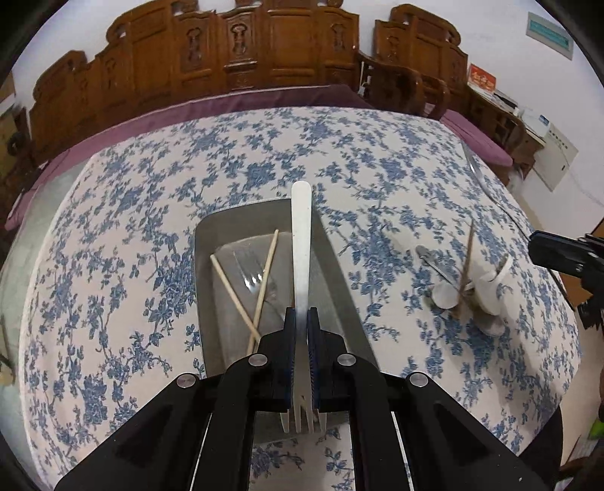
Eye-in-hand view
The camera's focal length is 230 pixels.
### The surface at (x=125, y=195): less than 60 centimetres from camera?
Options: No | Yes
Yes

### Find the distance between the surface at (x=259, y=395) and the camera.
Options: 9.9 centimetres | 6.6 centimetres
6.6 centimetres

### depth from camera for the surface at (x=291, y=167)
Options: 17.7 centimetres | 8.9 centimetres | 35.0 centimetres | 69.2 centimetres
35.0 centimetres

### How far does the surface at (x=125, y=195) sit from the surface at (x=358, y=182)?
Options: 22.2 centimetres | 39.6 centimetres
39.6 centimetres

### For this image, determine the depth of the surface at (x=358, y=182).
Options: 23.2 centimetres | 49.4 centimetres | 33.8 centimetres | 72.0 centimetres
33.8 centimetres

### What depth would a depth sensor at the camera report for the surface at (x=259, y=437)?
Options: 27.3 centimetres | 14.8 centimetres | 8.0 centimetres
14.8 centimetres

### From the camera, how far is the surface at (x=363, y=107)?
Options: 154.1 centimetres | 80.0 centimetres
80.0 centimetres

